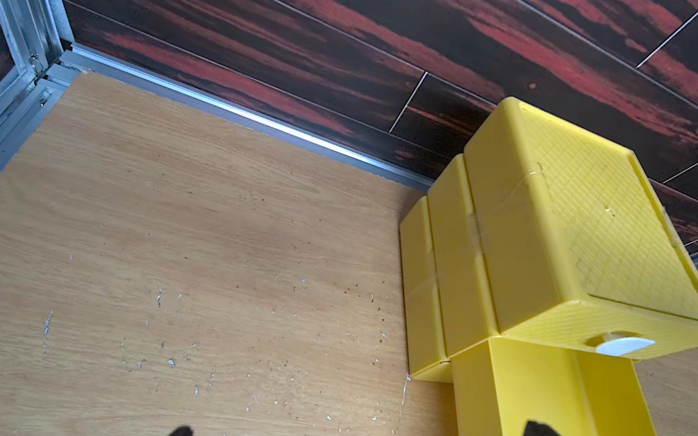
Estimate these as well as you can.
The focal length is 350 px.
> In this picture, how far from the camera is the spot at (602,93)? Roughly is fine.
45 centimetres.
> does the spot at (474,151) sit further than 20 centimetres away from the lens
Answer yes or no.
Yes.
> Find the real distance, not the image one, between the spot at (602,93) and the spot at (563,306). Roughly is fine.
34 centimetres.
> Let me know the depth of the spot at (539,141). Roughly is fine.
32 centimetres.
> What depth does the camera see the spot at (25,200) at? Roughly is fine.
35 centimetres.
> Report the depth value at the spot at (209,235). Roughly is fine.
40 centimetres.
